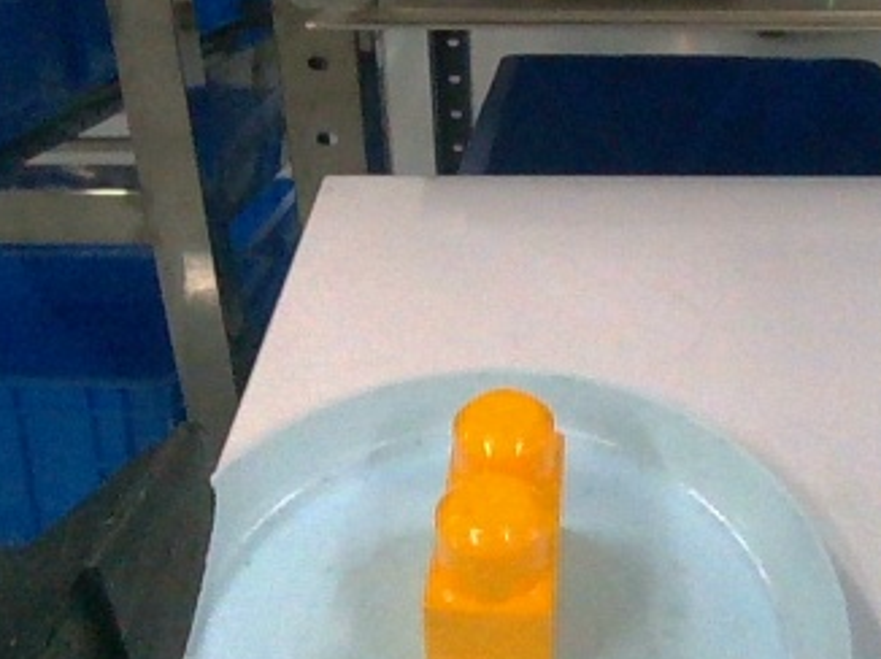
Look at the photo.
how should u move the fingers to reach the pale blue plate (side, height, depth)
4.4 centimetres right, 16.9 centimetres down and 11.8 centimetres forward
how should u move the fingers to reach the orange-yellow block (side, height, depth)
2.3 centimetres left, 12.8 centimetres down and 9.9 centimetres forward
